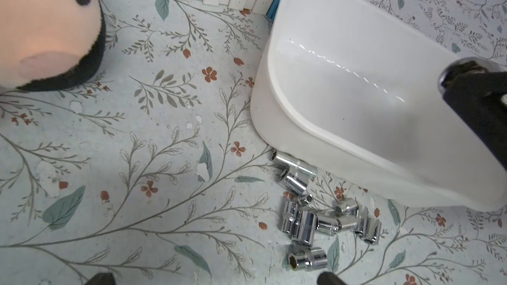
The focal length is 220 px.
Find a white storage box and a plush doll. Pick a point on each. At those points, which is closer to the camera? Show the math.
White storage box: at (347, 83), depth ~ 26.1 cm
Plush doll: at (6, 25), depth ~ 10.6 cm
Depths: 10.6 < 26.1
Closer to the camera: plush doll
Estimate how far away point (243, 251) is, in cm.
18.0
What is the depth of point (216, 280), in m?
0.168
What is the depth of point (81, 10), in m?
0.129
